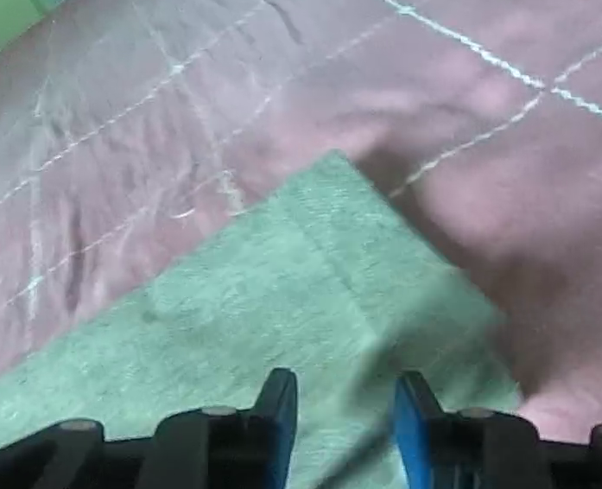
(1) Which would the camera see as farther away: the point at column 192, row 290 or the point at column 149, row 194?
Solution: The point at column 149, row 194, I'd say.
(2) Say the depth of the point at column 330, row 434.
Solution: Around 0.192m.
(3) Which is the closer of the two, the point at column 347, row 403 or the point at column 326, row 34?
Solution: The point at column 347, row 403 sits closer.
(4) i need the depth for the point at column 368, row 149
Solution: It's 0.297m away.
